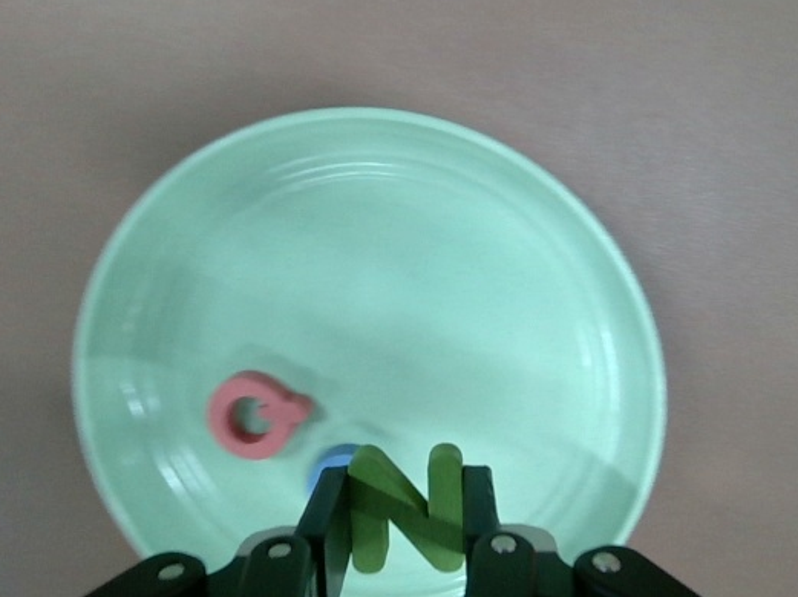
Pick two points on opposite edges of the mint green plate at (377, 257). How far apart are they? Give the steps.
Physical size ~ 18.8 cm
Edge pixels: (75, 344), (653, 327)
Size in the image = sqrt((653 - 75)**2 + (344 - 327)**2) = 578 px
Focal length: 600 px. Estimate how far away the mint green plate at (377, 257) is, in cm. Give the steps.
Depth = focal length * physical size / size in the image = 600 * 18.8 / 578 = 19.5 cm
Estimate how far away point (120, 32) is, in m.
0.205
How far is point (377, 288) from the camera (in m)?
0.210
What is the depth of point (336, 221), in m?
0.206
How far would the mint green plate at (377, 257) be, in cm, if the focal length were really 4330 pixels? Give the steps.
Depth = focal length * physical size / size in the image = 4330 * 18.8 / 578 = 140.8 cm
